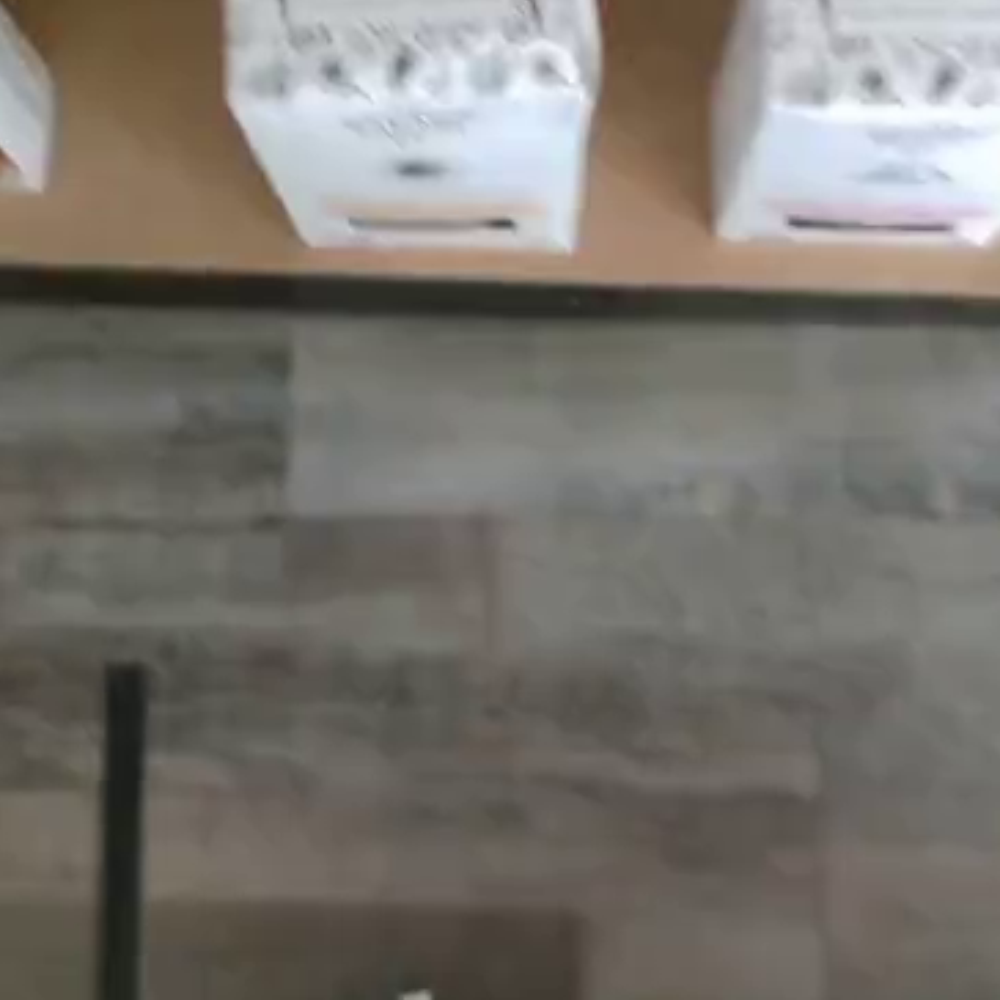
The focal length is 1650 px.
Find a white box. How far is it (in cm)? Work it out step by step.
Location: (413, 72)
Edge pixels: (229, 89), (597, 89)
Size in the image = 597 - 229 = 368 px
Real size ~ 12.4 cm
Depth = focal length * real size / size in the image = 1650 * 12.4 / 368 = 55.6 cm
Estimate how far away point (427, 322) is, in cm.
80.2
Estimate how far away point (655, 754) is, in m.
0.757
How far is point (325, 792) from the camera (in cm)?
75.5
